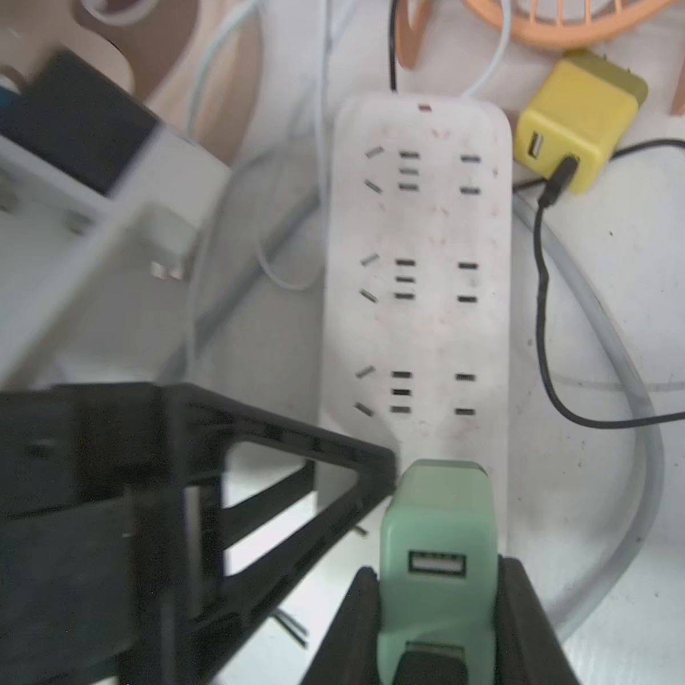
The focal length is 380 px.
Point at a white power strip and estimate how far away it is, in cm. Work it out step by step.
Pixel: (419, 255)
Edge pixels: (324, 314), (509, 317)
Apparent size = √((509 − 324)² + (317 − 314)²) = 185 px
True size ≈ 7.5 cm
Distance = focal length × true size / apparent size = 380 × 7.5 / 185 = 15.4 cm
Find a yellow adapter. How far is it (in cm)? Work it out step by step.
Pixel: (579, 115)
Edge pixels: (536, 93), (617, 143)
Apparent size = √((617 − 536)² + (143 − 93)²) = 95 px
True size ≈ 3.9 cm
Distance = focal length × true size / apparent size = 380 × 3.9 / 95 = 15.6 cm
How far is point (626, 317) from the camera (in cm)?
17.5
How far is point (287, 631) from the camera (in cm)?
17.5
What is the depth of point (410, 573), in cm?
7.8
